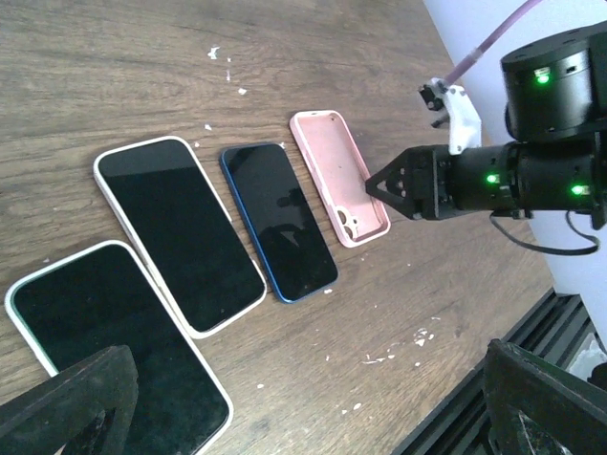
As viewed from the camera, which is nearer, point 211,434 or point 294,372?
point 211,434

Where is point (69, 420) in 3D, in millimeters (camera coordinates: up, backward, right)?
(-36, -70, -44)

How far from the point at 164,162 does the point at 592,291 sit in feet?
2.387

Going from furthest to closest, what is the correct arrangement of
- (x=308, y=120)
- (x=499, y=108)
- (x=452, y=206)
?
(x=499, y=108), (x=308, y=120), (x=452, y=206)

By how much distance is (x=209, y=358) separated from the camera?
0.274 meters

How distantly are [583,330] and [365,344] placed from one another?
1.655ft

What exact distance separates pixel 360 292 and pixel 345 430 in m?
0.127

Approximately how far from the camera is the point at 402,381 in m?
0.371

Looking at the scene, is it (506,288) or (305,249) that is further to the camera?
(506,288)

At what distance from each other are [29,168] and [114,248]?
7.7cm

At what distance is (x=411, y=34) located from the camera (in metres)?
0.626

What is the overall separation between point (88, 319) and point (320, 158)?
265 mm

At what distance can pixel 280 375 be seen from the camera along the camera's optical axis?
300mm

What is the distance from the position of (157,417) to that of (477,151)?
0.314 m

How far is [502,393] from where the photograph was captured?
85mm

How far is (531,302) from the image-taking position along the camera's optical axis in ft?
1.853

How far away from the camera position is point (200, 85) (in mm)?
349

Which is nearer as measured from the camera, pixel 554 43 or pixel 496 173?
pixel 554 43

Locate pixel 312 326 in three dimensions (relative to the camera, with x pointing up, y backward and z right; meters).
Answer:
(-0.088, -0.332, 0.008)

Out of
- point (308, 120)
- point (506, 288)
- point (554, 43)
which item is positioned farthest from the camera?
point (506, 288)

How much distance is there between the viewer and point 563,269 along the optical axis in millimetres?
669

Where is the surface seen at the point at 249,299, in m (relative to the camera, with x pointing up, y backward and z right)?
(-0.057, -0.294, -0.042)

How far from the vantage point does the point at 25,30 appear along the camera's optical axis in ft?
0.906
